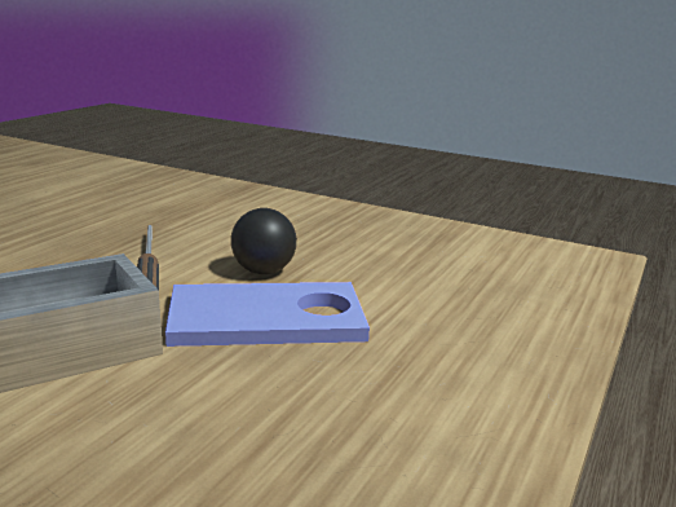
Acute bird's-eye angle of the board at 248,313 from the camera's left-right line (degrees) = 8
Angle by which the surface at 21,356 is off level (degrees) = 90
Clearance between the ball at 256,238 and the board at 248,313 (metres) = 0.019
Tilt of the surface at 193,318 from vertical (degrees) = 90
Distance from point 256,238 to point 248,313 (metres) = 0.065
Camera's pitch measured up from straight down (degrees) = 69
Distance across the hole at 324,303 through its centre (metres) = 0.031
